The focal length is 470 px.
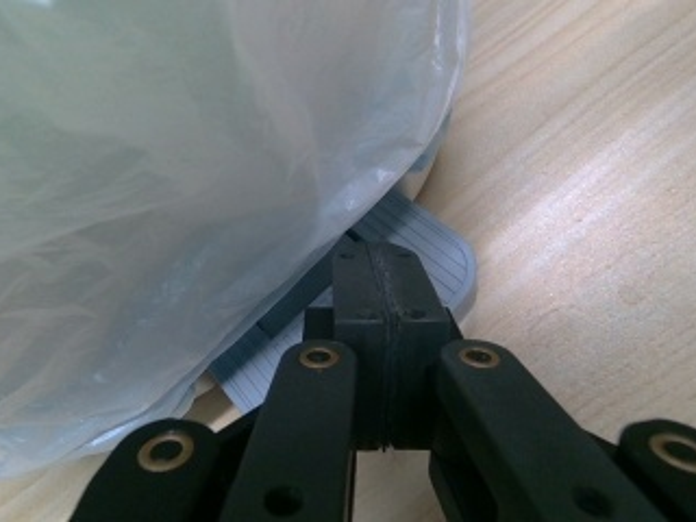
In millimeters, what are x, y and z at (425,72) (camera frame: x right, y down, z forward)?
(15, -38, 95)

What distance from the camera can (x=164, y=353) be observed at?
0.095 metres

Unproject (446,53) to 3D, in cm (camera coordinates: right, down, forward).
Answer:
(1.8, -3.8, 8.7)

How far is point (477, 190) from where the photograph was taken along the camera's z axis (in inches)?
5.67

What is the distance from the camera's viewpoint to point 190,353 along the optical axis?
0.098 m

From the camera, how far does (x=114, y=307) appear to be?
8.3 centimetres

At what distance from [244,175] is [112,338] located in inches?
1.72

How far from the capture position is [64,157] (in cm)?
4.8

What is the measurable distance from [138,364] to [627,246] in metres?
0.116

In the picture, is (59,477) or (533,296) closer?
(533,296)

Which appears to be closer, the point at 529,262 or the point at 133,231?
the point at 133,231

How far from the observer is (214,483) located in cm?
5.4

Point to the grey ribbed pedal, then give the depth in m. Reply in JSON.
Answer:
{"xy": [433, 255], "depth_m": 0.120}

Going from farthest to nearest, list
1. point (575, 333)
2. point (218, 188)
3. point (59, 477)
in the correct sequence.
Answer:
point (59, 477)
point (575, 333)
point (218, 188)

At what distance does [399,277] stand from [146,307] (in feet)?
0.156

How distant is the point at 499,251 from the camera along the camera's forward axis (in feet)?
0.426

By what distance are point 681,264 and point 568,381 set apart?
0.039 metres

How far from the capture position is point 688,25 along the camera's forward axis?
0.151 metres

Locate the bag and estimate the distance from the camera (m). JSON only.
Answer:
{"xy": [112, 196], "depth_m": 0.057}
